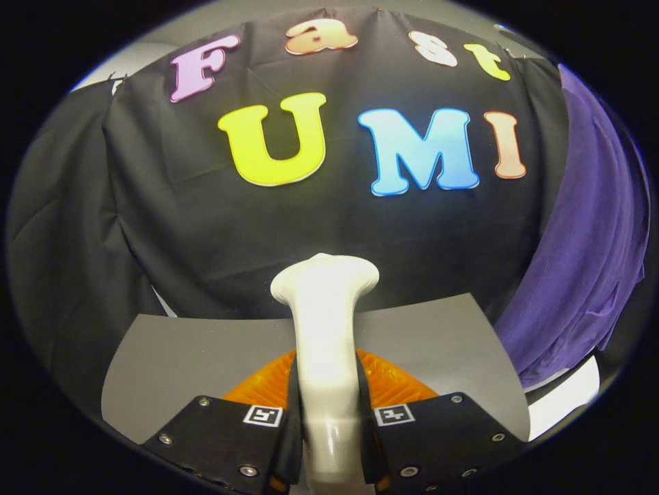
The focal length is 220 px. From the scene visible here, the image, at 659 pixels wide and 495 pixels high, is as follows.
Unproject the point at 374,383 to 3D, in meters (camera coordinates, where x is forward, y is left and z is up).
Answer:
(0.091, -0.022, -0.076)

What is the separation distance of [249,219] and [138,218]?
1.264 feet

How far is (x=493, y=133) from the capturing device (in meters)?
0.503

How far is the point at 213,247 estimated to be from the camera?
63.9cm

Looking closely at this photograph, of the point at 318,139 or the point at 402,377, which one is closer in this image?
the point at 402,377

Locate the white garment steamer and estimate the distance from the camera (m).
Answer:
(324, 323), 0.131 m

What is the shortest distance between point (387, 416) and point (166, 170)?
2.479 feet

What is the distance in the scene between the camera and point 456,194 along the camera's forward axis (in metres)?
0.612

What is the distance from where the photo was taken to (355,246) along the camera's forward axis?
0.711 m

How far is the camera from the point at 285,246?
697 mm

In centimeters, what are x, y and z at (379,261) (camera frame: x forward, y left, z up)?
(72.5, -16.6, -5.2)

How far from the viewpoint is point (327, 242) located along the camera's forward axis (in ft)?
2.319

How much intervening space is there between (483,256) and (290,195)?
28.28 inches

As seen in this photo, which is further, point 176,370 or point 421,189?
point 421,189

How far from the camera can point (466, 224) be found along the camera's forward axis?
65.0cm

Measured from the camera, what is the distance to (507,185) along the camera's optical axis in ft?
1.885

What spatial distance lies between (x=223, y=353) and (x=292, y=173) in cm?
55.9

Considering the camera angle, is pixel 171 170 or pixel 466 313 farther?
pixel 171 170
